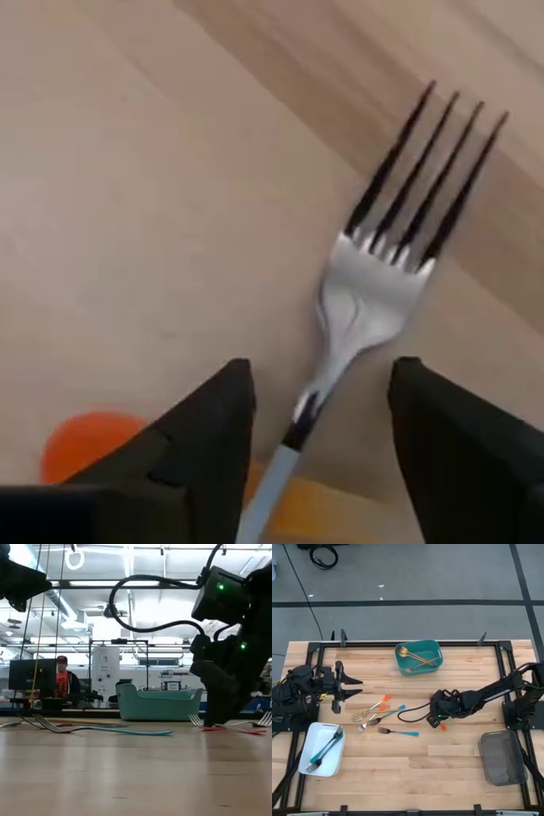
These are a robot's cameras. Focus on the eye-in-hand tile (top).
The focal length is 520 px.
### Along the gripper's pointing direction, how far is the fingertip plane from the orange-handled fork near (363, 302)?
1 centimetre

